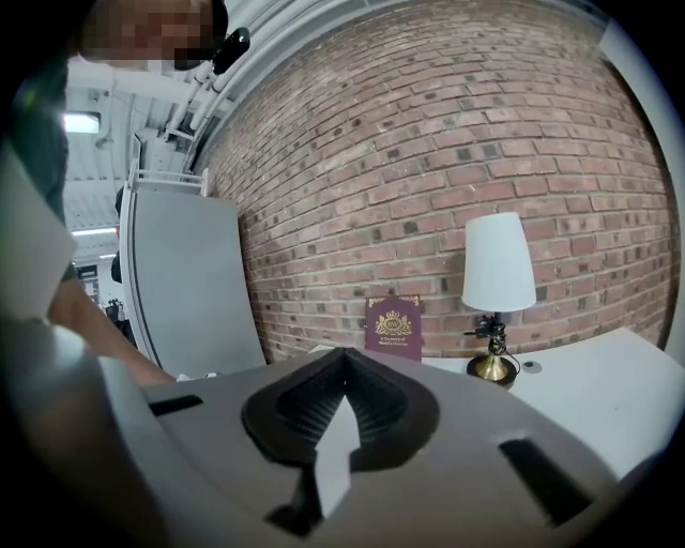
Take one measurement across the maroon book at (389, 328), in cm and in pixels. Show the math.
Physical size ≈ 14.6 cm
Edges: (366, 328), (420, 328)
Size in the image = 420 − 366 = 54 px
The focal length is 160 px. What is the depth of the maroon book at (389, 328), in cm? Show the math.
Distance from the camera = focal length × physical size / size in the image = 160 × 14.6 / 54 = 43.3 cm
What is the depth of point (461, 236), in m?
0.370
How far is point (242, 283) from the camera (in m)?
0.746
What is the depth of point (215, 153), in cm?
104.0
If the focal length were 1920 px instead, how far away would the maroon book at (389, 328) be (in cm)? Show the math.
Distance from the camera = focal length × physical size / size in the image = 1920 × 14.6 / 54 = 519.1 cm
